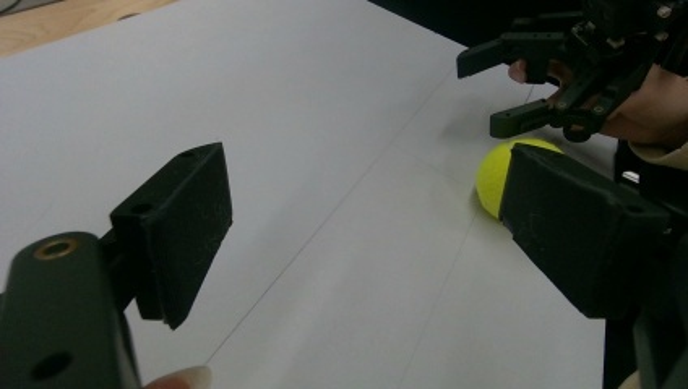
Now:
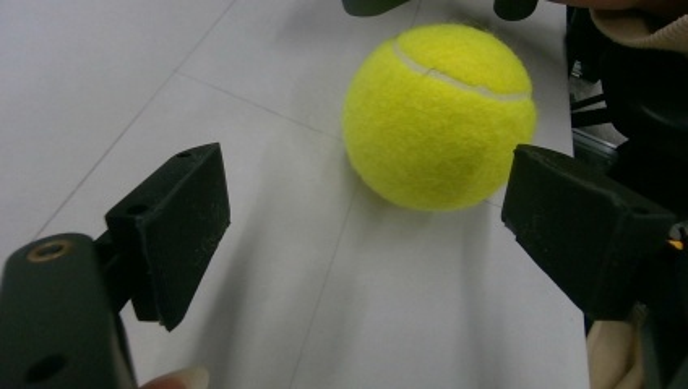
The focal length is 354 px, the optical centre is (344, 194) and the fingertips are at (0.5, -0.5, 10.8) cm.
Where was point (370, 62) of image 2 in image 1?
[488, 156]
